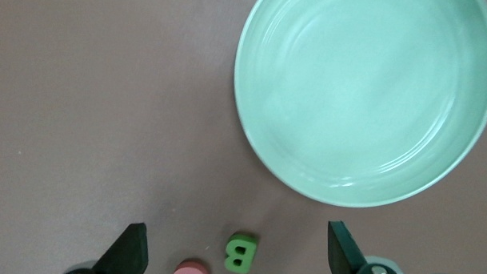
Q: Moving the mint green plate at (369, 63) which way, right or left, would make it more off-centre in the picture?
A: right
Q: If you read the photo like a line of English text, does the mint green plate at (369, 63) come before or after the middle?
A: after
